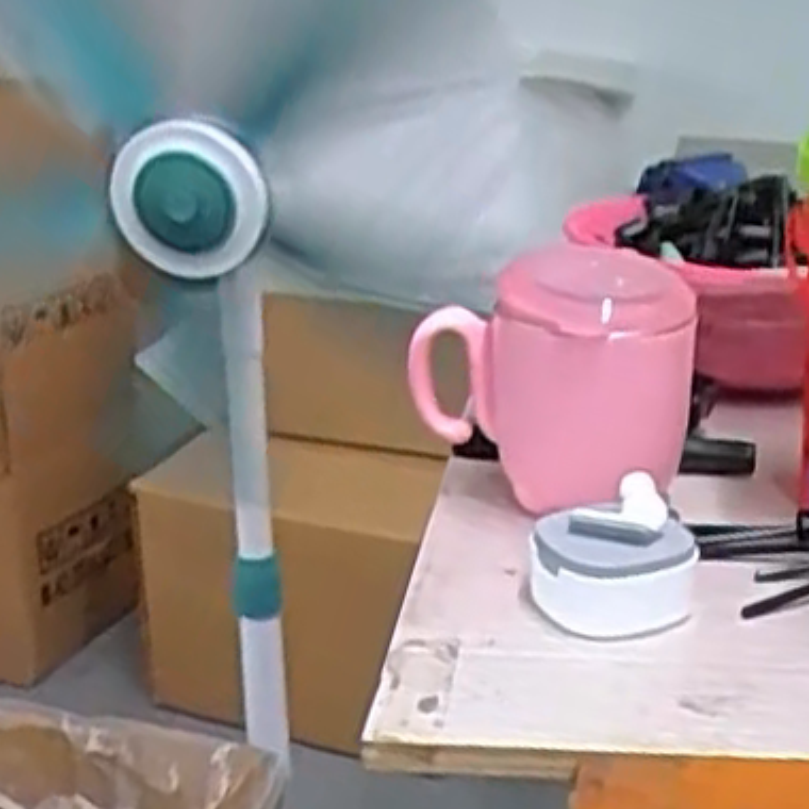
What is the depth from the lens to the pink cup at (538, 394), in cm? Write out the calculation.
Opposite edges: (408, 379), (692, 379)
Physical span parallel to the image plane ~ 11.6 cm
Span in the image = 692 - 408 = 284 px
Focal length ~ 1380 px
Depth = focal length * physical span / span in the image = 1380 * 11.6 / 284 = 56.4 cm
